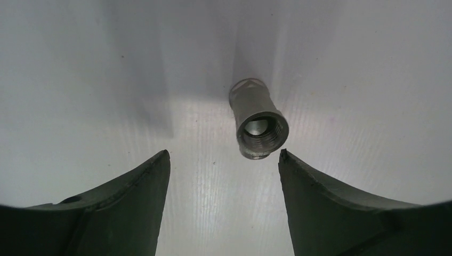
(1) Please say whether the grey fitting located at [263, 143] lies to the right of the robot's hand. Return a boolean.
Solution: True
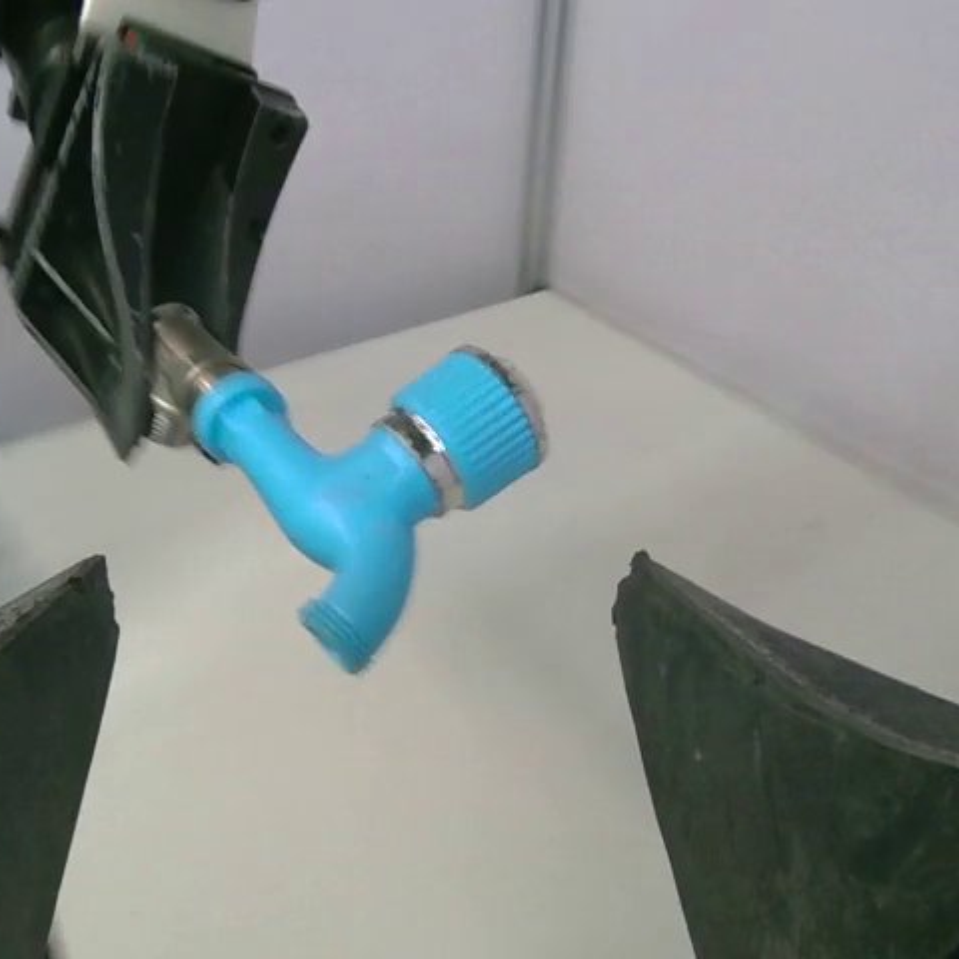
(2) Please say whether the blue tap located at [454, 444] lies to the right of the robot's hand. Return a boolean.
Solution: True
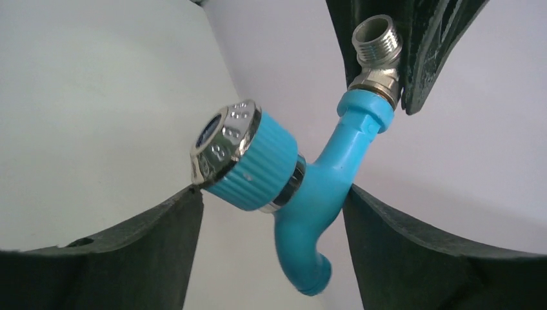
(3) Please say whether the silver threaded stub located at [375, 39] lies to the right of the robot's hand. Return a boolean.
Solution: True
